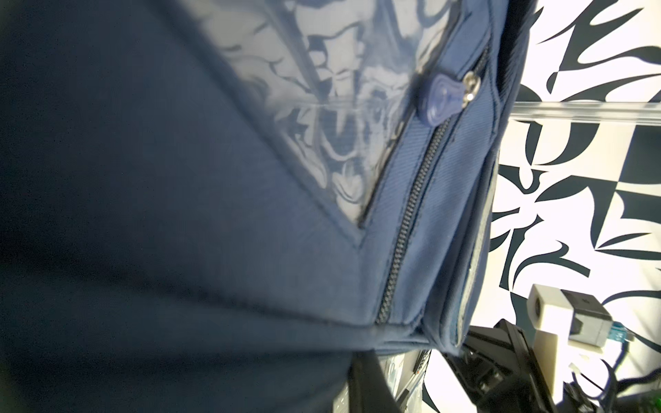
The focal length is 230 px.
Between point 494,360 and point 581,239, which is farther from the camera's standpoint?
point 581,239

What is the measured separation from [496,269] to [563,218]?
210mm

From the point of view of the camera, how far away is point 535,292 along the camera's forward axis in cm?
21.9

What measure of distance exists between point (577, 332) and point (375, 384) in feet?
0.756

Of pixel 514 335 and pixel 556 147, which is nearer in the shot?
pixel 514 335

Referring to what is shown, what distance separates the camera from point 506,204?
2.244 feet

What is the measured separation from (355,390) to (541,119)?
2.845 feet

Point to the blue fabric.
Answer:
(178,215)

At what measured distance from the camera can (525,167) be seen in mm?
665

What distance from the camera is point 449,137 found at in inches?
3.85

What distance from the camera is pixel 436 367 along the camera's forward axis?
746mm

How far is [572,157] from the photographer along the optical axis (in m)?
0.609

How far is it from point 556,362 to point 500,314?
57.0 centimetres

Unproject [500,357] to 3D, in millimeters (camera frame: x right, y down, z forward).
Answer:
(161, 144, 225)

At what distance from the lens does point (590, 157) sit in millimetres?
588

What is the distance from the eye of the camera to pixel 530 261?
2.097 ft

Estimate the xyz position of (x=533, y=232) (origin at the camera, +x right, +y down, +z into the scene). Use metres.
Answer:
(0.551, 0.085, 0.641)

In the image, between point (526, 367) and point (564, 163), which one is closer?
point (526, 367)
